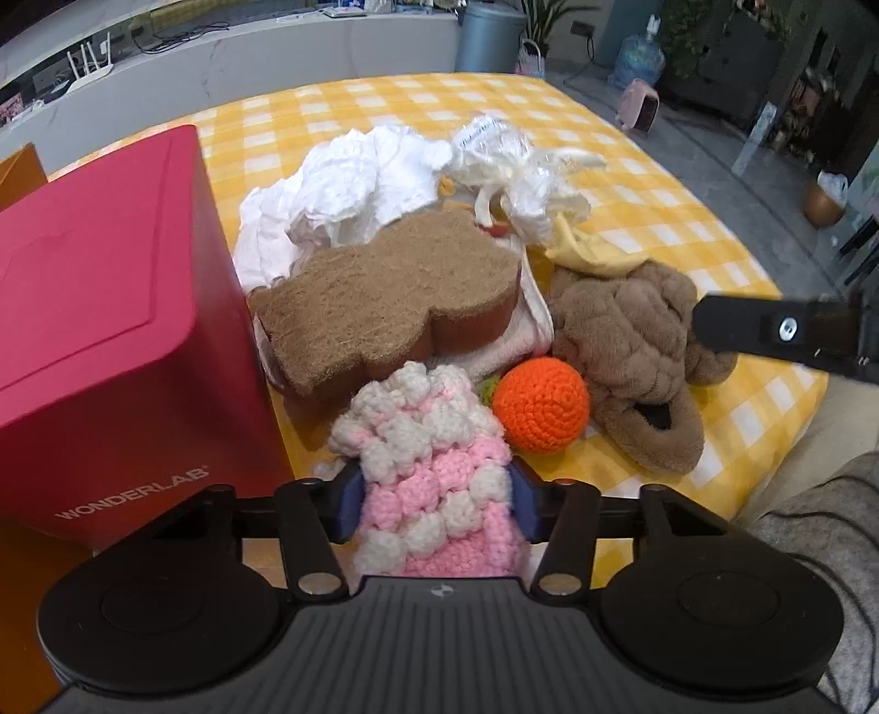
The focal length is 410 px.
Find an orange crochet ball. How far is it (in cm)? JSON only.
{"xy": [541, 405], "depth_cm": 15.7}
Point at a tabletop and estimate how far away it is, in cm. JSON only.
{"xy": [632, 182], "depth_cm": 34.8}
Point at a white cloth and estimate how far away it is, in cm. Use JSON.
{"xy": [341, 187], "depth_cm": 19.4}
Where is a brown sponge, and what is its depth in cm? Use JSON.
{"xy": [385, 297], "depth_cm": 16.7}
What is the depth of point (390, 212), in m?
0.200
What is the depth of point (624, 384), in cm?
16.5
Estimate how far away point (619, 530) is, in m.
0.088
